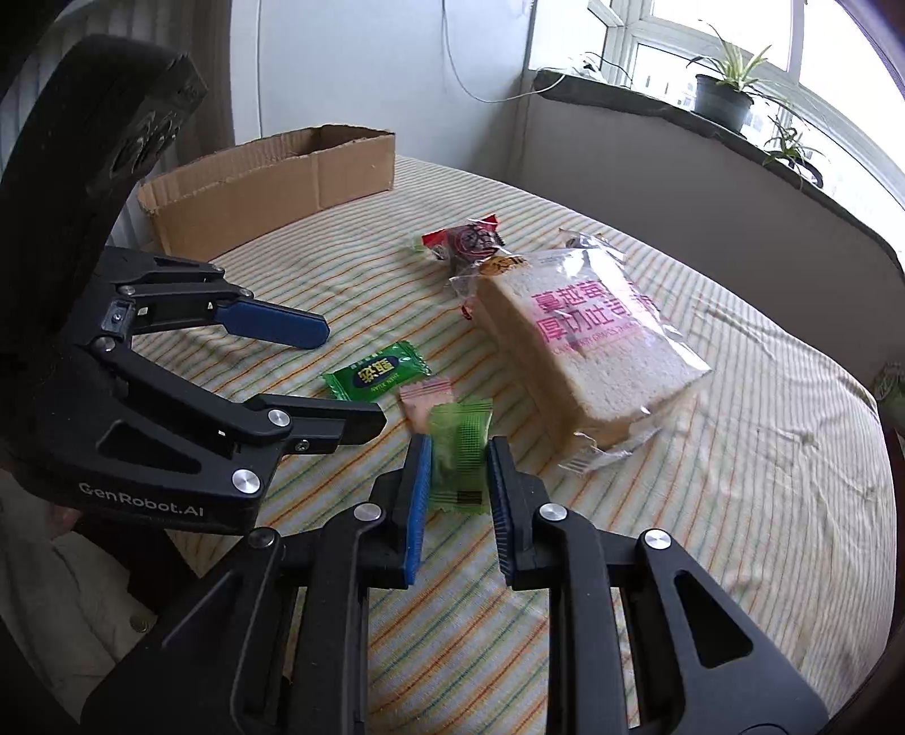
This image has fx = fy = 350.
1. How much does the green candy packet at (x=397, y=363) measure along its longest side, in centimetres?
4 cm
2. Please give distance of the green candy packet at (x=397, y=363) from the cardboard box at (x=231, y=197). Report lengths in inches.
8 in
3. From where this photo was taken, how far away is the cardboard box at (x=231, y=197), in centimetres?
21 cm
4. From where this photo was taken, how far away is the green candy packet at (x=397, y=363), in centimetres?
16 cm
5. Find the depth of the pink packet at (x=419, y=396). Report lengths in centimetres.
15 cm
